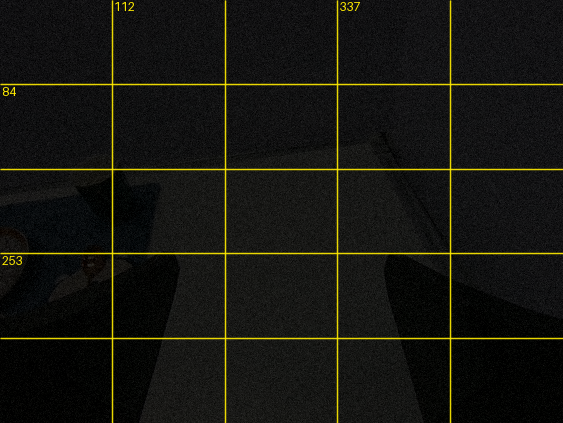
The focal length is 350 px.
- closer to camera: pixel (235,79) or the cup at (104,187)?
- the cup at (104,187)
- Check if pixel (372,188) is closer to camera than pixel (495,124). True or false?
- false
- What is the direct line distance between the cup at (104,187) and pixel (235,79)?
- 0.313 m
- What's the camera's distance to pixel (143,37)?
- 0.596 m
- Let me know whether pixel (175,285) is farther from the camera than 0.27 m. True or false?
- false
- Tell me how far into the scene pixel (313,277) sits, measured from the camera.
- 0.537 m
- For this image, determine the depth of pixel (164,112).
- 0.702 m
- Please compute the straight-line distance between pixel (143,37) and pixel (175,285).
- 0.587 m
